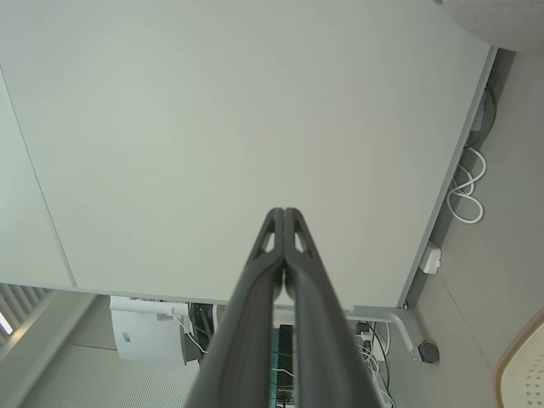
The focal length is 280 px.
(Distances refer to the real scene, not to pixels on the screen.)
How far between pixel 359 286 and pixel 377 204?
311 millimetres

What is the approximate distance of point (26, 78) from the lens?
64.2cm

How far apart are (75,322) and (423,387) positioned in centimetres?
280.5

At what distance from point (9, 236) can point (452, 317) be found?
1380 mm

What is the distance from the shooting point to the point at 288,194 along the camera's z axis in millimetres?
744

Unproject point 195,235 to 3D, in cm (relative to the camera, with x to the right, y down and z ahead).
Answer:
(-22.7, 9.4, 83.3)

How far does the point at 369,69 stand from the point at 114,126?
61.2 cm

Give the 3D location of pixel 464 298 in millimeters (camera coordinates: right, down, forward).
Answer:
(502, 248, 683)

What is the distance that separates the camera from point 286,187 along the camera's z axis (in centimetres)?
73.2

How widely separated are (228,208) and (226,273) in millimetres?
248

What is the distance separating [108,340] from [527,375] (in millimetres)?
2902

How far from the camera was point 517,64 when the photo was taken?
0.541 m

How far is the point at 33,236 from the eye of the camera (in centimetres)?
89.6

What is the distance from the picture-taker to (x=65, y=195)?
0.798 meters

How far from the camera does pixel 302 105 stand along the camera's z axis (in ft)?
2.052

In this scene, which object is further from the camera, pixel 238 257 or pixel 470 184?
pixel 238 257

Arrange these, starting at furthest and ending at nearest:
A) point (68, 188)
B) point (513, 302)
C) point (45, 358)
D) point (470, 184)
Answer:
1. point (45, 358)
2. point (68, 188)
3. point (470, 184)
4. point (513, 302)

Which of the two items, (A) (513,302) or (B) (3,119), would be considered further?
(B) (3,119)

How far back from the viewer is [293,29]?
0.554 meters

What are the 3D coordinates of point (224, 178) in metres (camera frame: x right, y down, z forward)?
(-0.125, -0.068, 0.733)

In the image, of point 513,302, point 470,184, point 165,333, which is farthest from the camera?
point 165,333

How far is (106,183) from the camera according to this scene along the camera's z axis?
0.768 metres

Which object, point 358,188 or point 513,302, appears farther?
point 358,188
